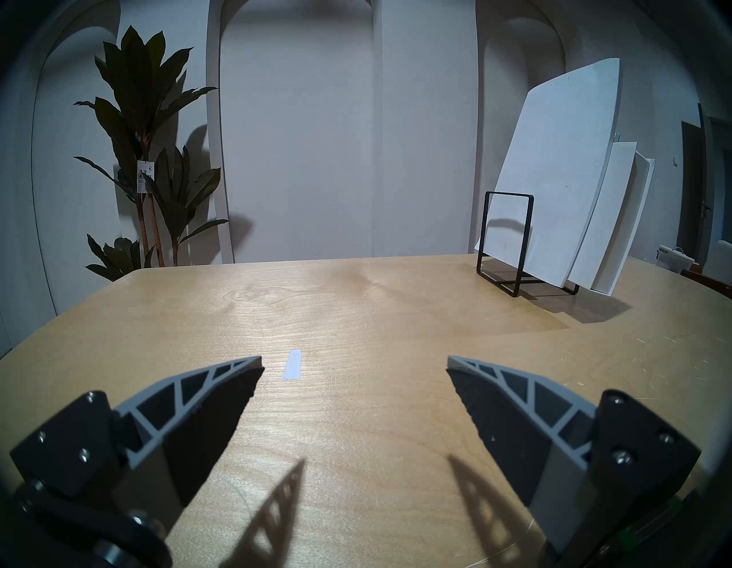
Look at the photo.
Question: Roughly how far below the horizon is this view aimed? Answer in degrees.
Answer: 20 deg

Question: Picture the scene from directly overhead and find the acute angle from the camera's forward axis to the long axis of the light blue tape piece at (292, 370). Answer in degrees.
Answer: 12 deg

